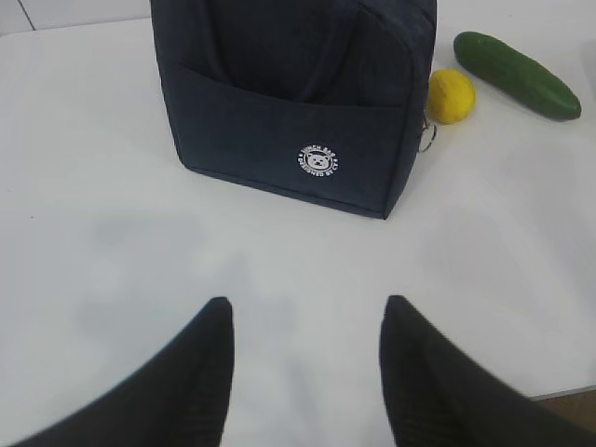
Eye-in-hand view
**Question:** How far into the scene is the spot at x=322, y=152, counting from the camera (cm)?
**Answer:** 38.0 centimeters

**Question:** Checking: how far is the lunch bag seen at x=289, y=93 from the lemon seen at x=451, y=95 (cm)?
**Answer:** 21.6 centimeters

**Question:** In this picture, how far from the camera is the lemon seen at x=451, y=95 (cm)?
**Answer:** 48.4 centimeters

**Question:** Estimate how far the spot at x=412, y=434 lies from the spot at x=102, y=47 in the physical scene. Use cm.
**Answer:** 64.4 centimeters

